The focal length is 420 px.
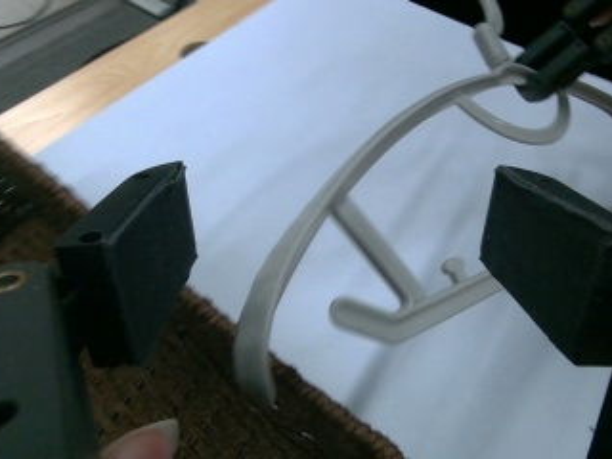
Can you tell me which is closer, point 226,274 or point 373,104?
point 226,274

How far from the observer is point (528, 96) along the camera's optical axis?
0.253 m

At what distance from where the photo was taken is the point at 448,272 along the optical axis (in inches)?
13.28

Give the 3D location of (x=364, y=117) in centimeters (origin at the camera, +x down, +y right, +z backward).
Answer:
(-11.8, 6.2, -43.4)

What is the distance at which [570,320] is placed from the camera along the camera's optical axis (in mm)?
81

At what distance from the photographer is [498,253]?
0.344ft

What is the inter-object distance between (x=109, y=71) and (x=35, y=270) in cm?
48.9

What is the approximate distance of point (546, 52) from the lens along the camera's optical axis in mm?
246

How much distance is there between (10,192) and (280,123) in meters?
0.240

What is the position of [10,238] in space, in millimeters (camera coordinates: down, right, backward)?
(7, -235, -334)

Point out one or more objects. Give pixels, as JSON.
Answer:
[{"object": "hanger", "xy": [287, 278]}]

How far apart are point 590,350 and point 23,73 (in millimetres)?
1836

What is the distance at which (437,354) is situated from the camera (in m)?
0.299

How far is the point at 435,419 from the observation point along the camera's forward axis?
0.274 meters

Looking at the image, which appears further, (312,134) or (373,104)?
(373,104)

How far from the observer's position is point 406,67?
48.7cm

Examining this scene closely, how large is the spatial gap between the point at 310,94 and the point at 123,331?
409 mm

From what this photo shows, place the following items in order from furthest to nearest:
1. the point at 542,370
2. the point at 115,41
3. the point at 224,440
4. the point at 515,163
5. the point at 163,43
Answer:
the point at 115,41 > the point at 163,43 > the point at 515,163 > the point at 542,370 > the point at 224,440
